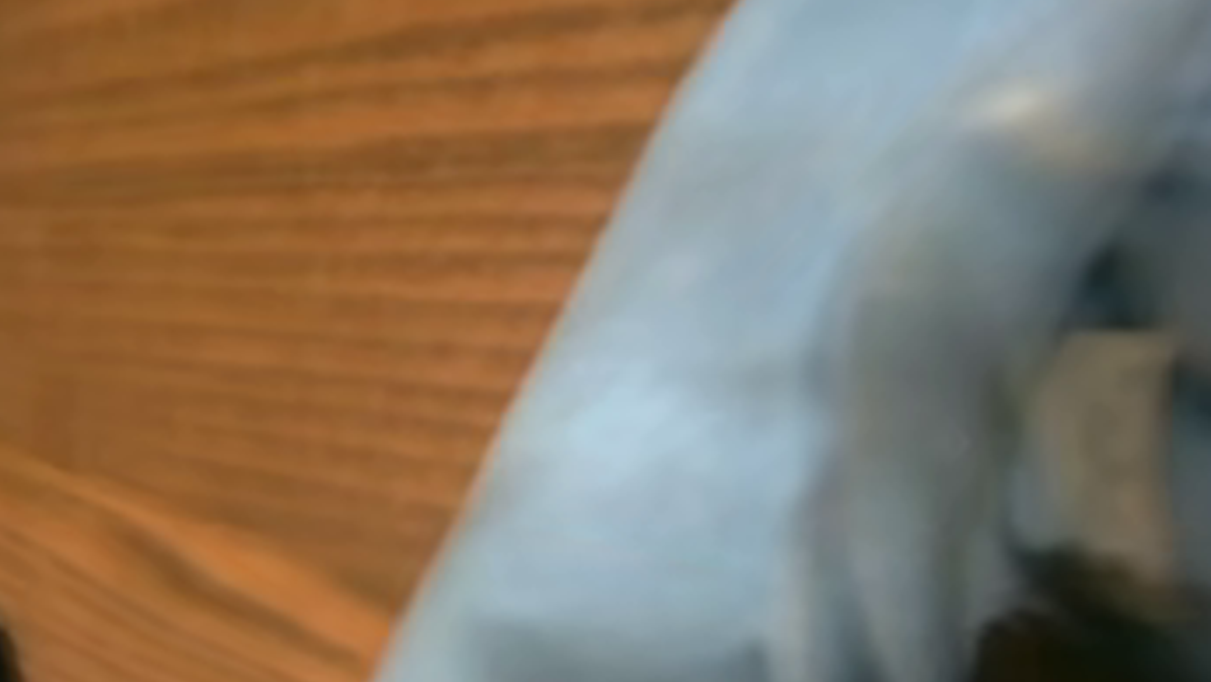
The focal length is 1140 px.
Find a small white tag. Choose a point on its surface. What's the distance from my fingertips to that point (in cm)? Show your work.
Where the fingertips would meet: pixel (487, 671), depth ~ 9.5 cm
Small white tag: pixel (1104, 386), depth ~ 14.1 cm
Ahead = object depth - fingertip depth = 14.1 - 9.5 = 4.6 cm
Right of the fingertips ~ 7.7 cm
Down from the fingertips ~ -1.8 cm
Total distance = sqrt(ahead**2 + right**2 + down**2) = sqrt(4.6**2 + 7.7**2 + (-1.8)**2) = 9.1 cm
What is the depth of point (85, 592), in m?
0.240
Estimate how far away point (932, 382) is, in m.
0.147
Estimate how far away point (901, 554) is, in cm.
14.6
